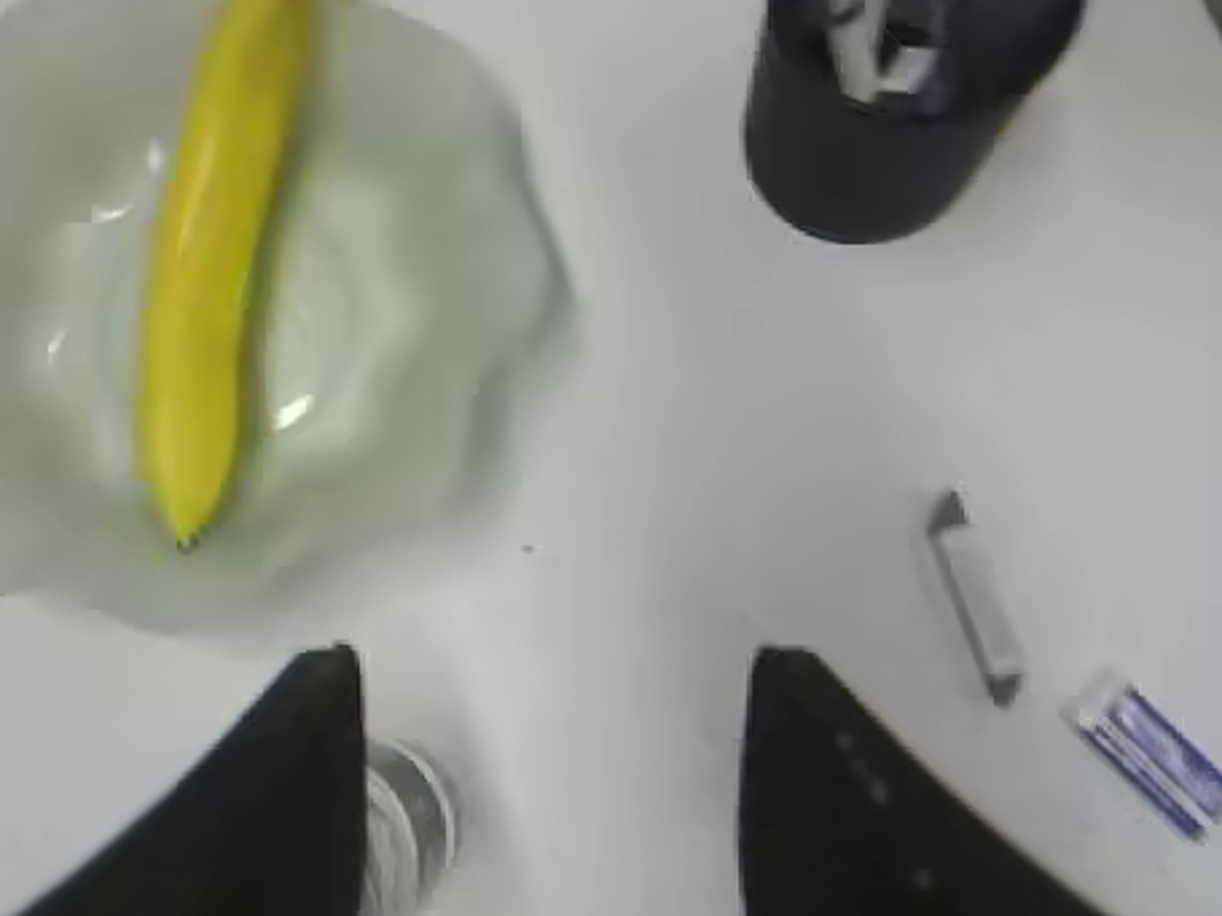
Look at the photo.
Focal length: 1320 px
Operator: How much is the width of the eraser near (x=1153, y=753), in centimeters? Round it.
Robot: 2 centimeters
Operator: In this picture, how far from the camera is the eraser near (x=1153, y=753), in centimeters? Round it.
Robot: 39 centimeters
